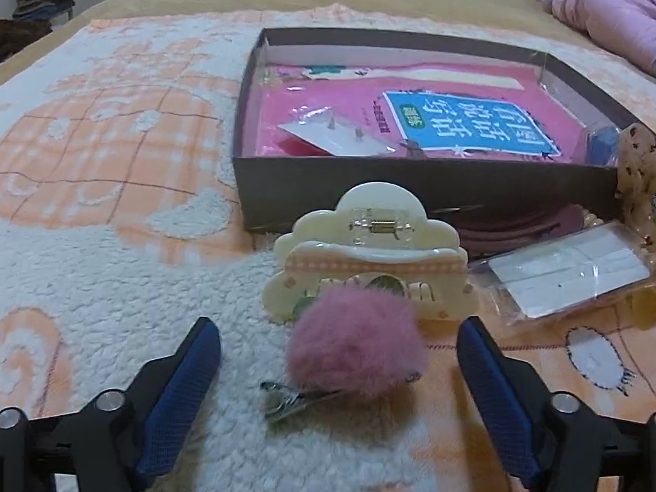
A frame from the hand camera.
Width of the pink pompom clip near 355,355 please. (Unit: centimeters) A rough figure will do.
4 cm
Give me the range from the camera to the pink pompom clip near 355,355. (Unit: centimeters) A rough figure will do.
9 cm
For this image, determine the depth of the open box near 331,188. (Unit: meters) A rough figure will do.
0.16 m
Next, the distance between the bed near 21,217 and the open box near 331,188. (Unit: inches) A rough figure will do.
7 in
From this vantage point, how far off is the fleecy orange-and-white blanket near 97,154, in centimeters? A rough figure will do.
21 cm
